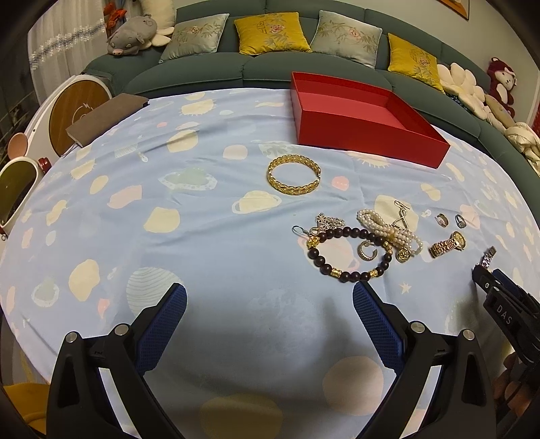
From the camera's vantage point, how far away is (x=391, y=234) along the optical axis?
0.162 meters

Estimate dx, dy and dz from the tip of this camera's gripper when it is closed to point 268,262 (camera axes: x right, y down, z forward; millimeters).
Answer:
(-2, -8, 25)

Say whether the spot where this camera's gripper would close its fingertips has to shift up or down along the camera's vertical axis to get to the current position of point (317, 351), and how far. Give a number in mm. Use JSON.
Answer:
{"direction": "down", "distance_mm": 46}

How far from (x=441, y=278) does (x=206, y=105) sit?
0.444 meters

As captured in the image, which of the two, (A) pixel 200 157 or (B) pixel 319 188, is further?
(A) pixel 200 157

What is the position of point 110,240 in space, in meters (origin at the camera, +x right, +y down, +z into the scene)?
(-0.156, 0.013, 0.160)

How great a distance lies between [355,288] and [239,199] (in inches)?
5.08

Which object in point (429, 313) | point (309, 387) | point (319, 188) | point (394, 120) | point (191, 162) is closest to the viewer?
point (309, 387)

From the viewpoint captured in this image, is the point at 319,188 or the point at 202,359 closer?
the point at 202,359

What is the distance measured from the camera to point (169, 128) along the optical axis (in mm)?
289

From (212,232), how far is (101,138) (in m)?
0.376

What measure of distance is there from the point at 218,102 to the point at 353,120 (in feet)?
0.872

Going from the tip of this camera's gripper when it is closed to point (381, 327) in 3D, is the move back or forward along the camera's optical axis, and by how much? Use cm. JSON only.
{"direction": "back", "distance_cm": 5.5}

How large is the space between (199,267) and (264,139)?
0.618ft

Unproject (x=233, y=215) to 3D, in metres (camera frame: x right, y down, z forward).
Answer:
(-0.033, -0.010, 0.180)

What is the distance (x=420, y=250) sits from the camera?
0.493ft

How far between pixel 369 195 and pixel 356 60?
4.047 feet

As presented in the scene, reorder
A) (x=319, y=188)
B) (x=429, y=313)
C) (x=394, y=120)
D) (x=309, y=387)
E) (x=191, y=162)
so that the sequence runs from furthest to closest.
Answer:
(x=394, y=120) > (x=191, y=162) > (x=319, y=188) > (x=429, y=313) > (x=309, y=387)

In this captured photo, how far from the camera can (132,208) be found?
183 mm

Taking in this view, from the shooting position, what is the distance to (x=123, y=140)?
277 mm

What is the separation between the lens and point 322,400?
9.6 cm

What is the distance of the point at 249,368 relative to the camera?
109 millimetres

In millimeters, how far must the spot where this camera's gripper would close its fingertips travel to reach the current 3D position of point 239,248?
43

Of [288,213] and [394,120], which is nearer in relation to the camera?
[288,213]

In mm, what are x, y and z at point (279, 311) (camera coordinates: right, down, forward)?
(6, 57, 134)

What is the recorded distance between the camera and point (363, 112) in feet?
1.132

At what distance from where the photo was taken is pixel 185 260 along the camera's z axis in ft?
0.496
